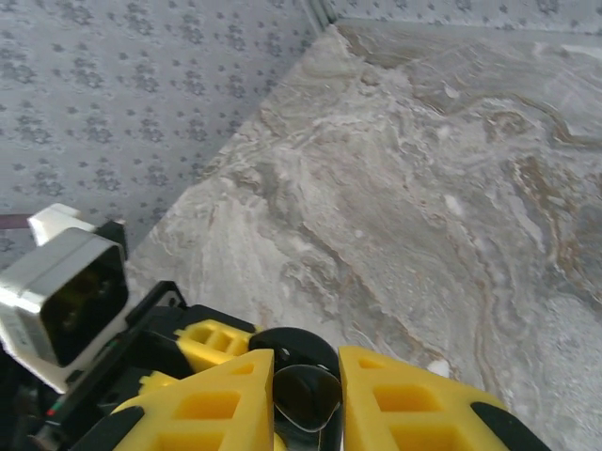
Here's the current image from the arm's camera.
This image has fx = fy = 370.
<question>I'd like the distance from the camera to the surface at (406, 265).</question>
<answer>40.6 cm</answer>
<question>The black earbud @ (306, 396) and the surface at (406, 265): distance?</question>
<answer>33.9 cm</answer>
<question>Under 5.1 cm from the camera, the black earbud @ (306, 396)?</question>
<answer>no</answer>
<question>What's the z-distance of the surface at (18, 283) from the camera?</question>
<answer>12.8 cm</answer>
